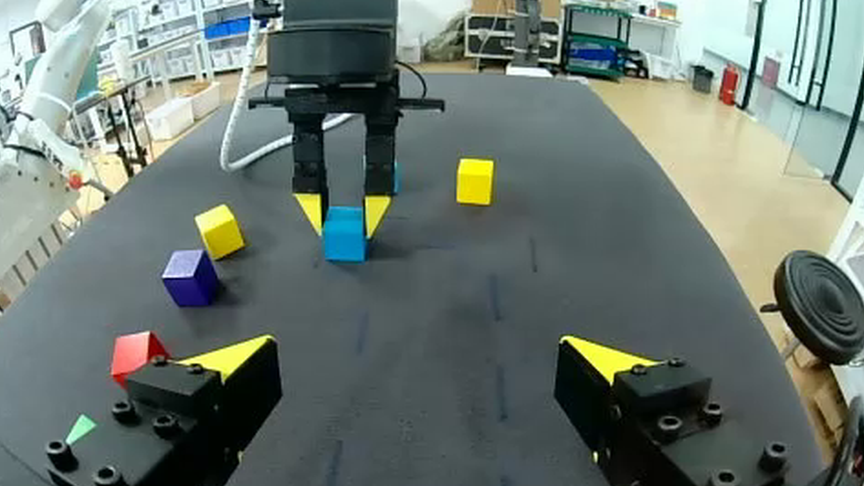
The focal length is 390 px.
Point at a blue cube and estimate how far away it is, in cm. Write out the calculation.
Pixel: (344, 240)
Edge pixels: (344, 207), (344, 260)
Size in pixels = 260 − 207 = 53 px
True size ≈ 4.0 cm
Depth = focal length × true size ÷ size in pixels = 390 × 4.0 ÷ 53 = 29.4 cm
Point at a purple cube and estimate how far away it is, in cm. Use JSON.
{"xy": [190, 276], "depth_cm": 22.5}
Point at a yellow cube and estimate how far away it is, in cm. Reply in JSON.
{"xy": [220, 229], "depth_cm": 27.7}
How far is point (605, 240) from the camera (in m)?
0.300
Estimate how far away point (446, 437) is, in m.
0.170
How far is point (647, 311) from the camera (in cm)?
23.2
